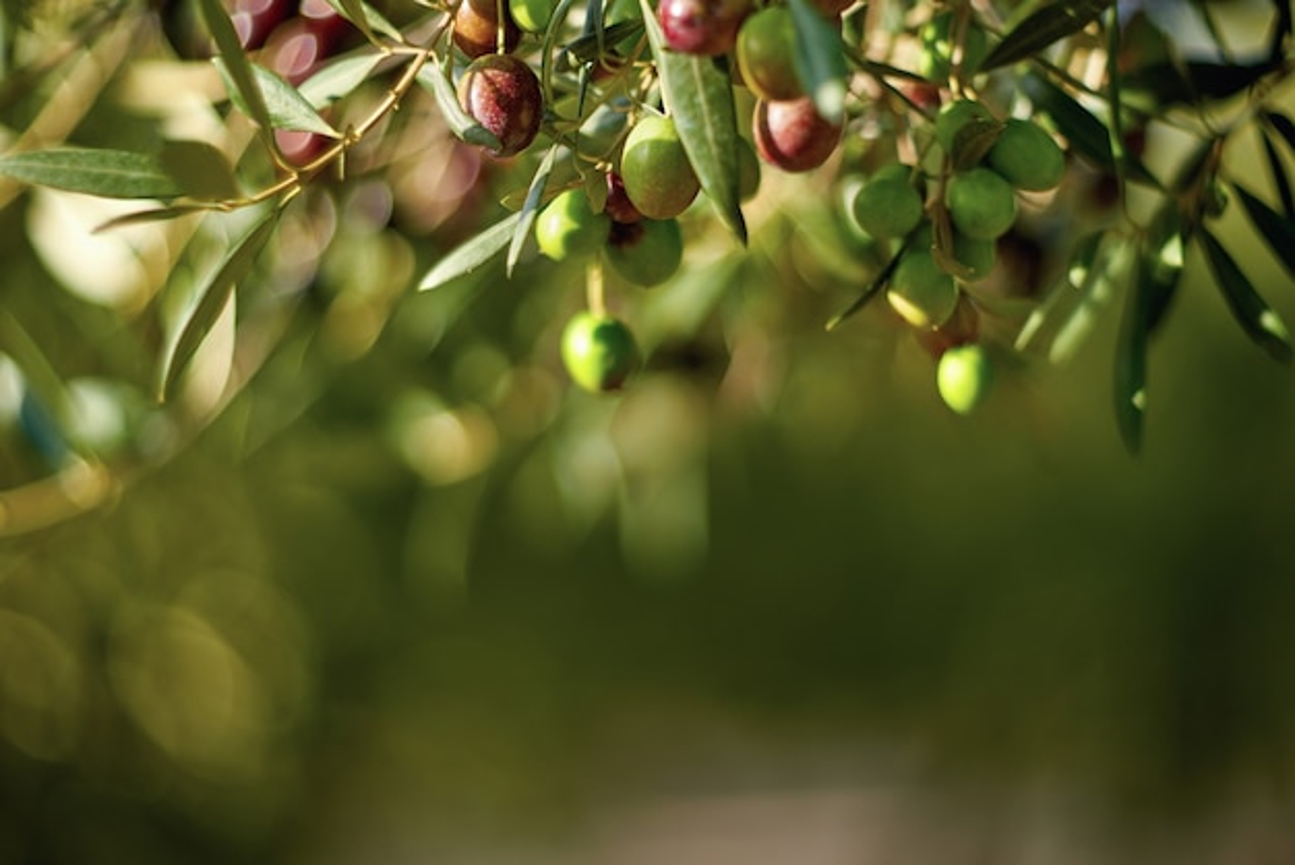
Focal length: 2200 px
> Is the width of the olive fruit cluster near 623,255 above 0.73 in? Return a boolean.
True
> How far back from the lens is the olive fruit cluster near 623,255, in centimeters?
48.1 cm
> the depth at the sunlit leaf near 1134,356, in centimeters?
51.4 cm
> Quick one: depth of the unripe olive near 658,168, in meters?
0.423 m
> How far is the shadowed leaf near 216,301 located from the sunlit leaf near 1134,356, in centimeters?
21.1 cm
